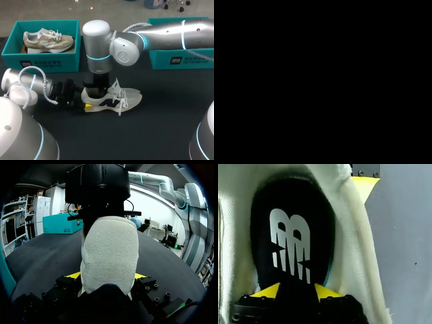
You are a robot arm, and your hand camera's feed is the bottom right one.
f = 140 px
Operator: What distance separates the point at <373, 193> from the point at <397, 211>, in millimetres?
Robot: I get 33 mm.
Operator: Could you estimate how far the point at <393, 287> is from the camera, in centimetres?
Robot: I'd estimate 14.1 cm.
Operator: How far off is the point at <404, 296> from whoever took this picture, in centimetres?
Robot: 14.5 cm.
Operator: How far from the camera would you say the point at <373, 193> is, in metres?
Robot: Looks like 0.126 m.
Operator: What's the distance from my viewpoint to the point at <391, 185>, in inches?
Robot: Roughly 4.9 in.
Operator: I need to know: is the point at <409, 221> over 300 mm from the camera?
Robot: no
